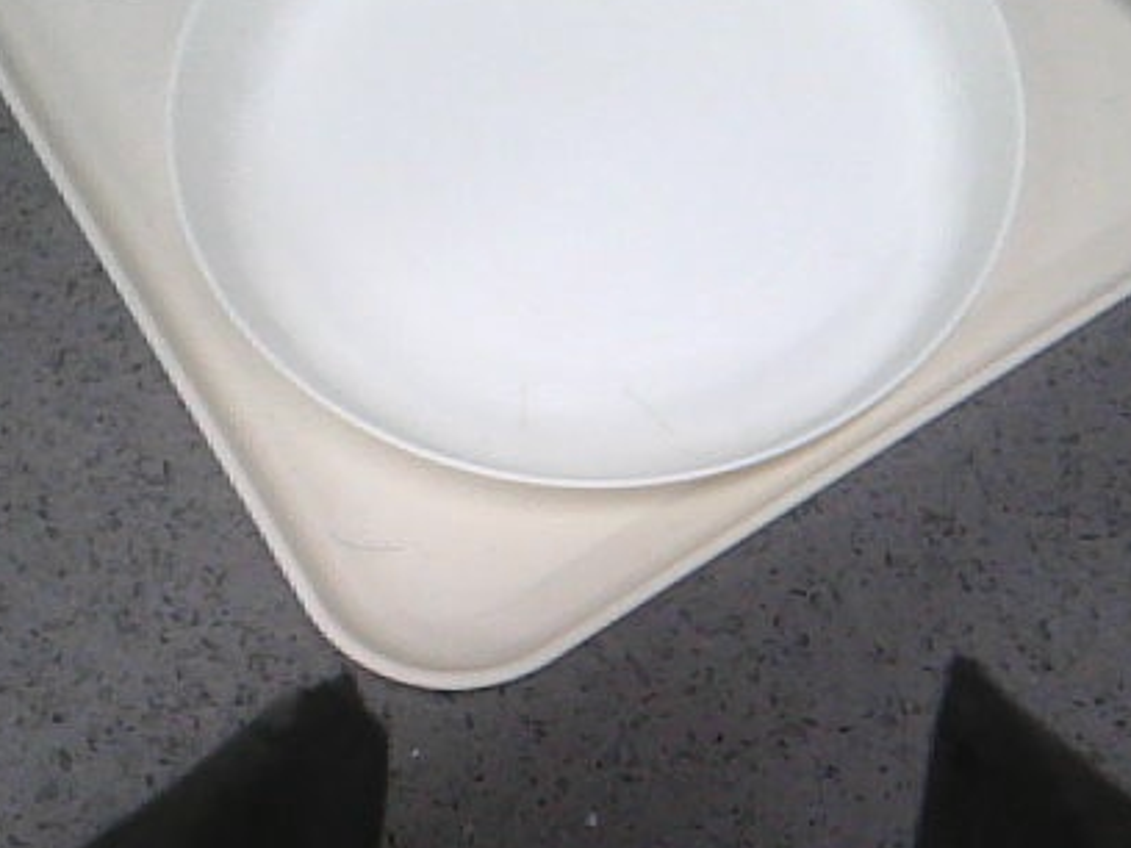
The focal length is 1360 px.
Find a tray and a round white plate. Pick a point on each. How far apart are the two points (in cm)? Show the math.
Tray: at (450, 580), depth ≈ 27.5 cm
Round white plate: at (600, 178), depth ≈ 31.0 cm
Difference across the image ≈ 9.4 cm
Depth difference = 31.0 - 27.5 = 3.5 cm
Total distance = sqrt(difference across the image^2 + depth difference^2) = sqrt(9.4^2 + 3.5^2) = 10.0 cm
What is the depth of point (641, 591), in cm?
27.1
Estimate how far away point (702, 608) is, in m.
0.275
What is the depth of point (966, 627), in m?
0.274
